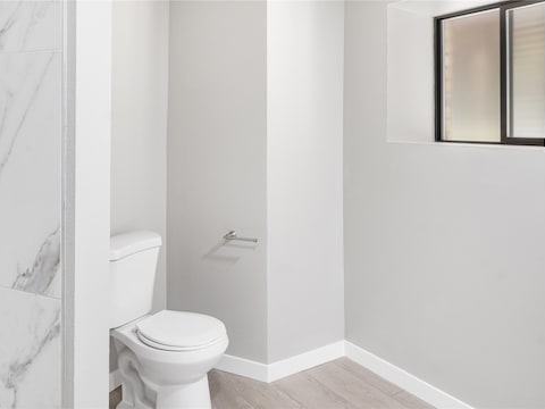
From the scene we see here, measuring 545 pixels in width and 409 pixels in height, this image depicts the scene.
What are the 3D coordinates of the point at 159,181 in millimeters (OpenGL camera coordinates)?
(-658, 136, -3283)

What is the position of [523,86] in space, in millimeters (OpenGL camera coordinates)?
(1177, 550, -2582)

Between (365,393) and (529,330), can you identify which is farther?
(365,393)

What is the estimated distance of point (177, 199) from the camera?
3.29 m

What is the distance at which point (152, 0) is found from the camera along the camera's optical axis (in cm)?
314

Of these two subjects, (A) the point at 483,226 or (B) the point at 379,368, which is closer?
(A) the point at 483,226

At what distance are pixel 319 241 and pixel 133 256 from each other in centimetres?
105

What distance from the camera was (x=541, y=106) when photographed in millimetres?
2528

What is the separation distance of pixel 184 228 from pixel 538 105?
6.49 feet

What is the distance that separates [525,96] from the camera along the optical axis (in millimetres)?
2584

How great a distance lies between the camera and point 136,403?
8.78 ft

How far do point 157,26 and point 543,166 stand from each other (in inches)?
85.7

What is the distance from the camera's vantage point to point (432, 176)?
266 centimetres

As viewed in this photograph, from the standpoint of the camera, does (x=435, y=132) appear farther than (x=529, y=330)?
Yes

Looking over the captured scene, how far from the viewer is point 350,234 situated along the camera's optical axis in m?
3.23

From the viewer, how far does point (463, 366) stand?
8.37 ft

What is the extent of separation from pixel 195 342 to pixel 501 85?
1.85 m

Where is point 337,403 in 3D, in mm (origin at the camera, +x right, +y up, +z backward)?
(322, -980, -2743)

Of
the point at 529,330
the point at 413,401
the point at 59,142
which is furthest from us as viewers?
the point at 413,401

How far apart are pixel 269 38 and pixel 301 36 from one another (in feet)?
0.76

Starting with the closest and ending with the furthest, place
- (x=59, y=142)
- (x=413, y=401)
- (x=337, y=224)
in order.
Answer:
1. (x=59, y=142)
2. (x=413, y=401)
3. (x=337, y=224)

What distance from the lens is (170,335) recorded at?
8.12 feet

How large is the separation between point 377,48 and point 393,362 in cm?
168
